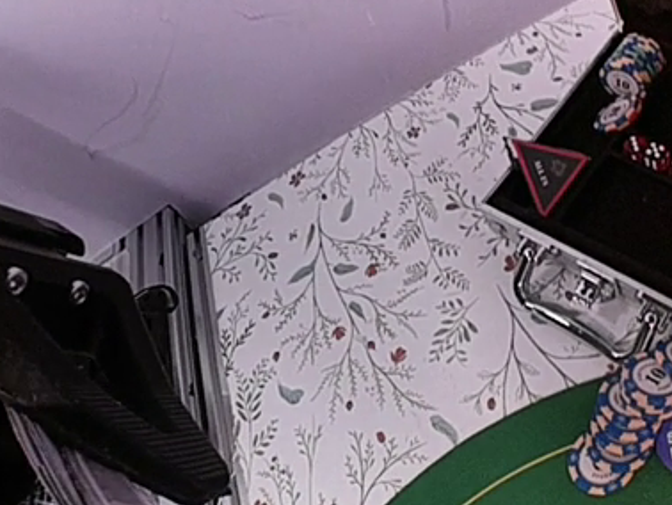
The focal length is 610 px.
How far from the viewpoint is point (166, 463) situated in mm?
103

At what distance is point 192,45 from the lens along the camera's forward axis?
1.815 ft

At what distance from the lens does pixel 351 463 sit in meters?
0.39

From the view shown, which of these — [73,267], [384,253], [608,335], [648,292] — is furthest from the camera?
[384,253]

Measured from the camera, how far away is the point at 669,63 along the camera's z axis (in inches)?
15.75

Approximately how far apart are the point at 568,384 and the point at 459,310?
0.10 metres

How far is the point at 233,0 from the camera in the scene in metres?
0.53

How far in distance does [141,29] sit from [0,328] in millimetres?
495

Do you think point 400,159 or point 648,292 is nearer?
point 648,292

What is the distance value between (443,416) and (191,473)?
0.30 meters

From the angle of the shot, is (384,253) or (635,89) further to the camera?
(384,253)

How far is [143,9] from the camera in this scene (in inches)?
20.29

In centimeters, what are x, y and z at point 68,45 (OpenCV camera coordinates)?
(-25.5, -19.7, 51.8)

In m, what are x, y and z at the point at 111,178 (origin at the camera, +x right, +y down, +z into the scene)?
(-0.247, -0.081, 0.633)

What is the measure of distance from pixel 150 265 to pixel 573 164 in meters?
0.44

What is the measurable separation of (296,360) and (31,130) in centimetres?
36.9

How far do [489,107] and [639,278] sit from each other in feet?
0.78

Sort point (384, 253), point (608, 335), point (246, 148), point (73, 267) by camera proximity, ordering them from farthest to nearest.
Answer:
point (246, 148) > point (384, 253) > point (608, 335) > point (73, 267)

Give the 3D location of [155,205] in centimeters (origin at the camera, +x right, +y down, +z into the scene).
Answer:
(-20.7, -5.4, 67.4)

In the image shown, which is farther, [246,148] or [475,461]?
[246,148]

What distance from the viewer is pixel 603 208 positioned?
0.38 metres

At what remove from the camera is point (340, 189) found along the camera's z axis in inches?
21.49

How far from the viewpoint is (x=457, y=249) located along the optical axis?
44.3 cm
